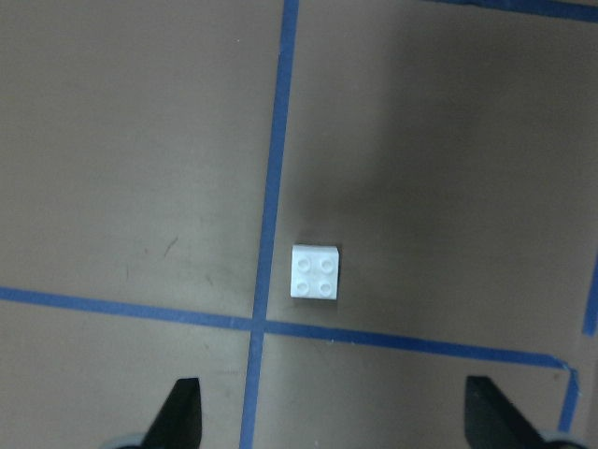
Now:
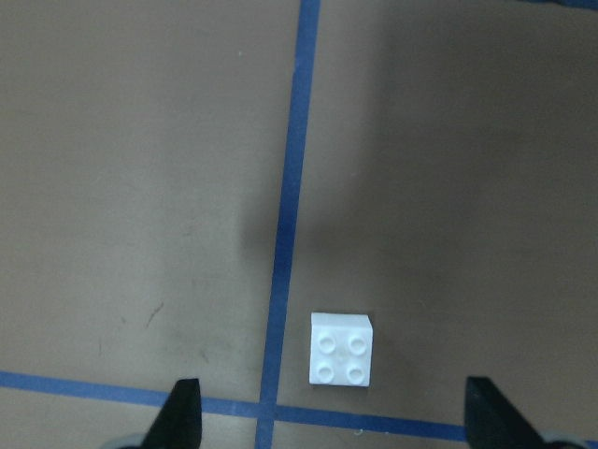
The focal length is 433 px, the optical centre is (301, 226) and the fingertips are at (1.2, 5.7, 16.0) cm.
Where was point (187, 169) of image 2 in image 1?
[197, 130]
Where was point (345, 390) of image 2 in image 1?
[319, 306]
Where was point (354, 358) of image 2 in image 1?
[324, 276]
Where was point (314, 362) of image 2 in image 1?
[294, 279]
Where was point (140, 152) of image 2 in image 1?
[161, 116]
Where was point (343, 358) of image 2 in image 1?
[316, 276]
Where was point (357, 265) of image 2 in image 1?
[328, 207]
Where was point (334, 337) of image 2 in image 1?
[309, 259]
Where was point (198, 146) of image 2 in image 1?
[205, 112]
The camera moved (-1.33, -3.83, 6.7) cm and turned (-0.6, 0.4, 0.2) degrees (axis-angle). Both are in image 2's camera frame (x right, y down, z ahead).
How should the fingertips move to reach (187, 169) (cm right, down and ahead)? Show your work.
Same point in image 1: (197, 130)
Lens distortion: small
Corrected for the turn = (197, 130) rotated by (0.6, -0.4, -0.2) degrees = (193, 125)
Disparity in y = 125 - 169 = -44 px
Pixels from centre = 125 - 226 = -101 px
Depth = (focal length * move down - pixels from centre * move ahead) / disparity = (433 * (-3.83) - (-101) * 6.7) / (-44) = (-1658.39 - (-676.7)) / (-44) = -981.69 / (-44) = 22.3 cm
Right of the camera = (x - centre x) * depth / focal length = (187 - 301) * 22.3 / 433 = -5.9 cm
Down from the camera = (y - centre y) * depth / focal length = (169 - 226) * 22.3 / 433 = -2.9 cm
Offset = (right, down, depth) - fingertips = (-5.9, -2.9, 22.3) - (1.2, 5.7, 16.0) = (-7.1, -8.6, 6.3) cm
Between the fingers? no
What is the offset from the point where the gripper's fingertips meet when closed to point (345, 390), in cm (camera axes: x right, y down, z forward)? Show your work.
Same point in image 1: (319, 306)
Lens distortion: small
Corrected for the turn = (319, 306) rotated by (0.6, -0.4, -0.2) degrees = (316, 301)
Disparity in y = 301 - 390 = -89 px
Pixels from centre = 301 - 226 = 75 px
Depth = (focal length * move down - pixels from centre * move ahead) / disparity = (433 * (-3.83) - 75 * 6.7) / (-89) = (-1658.39 - 502.5) / (-89) = -2160.89 / (-89) = 24.3 cm
Right of the camera = (x - centre x) * depth / focal length = (345 - 301) * 24.3 / 433 = 2.5 cm
Down from the camera = (y - centre y) * depth / focal length = (390 - 226) * 24.3 / 433 = 9.2 cm
Offset = (right, down, depth) - fingertips = (2.5, 9.2, 24.3) - (1.2, 5.7, 16.0) = (1.3, 3.5, 8.3) cm
Between the fingers? no
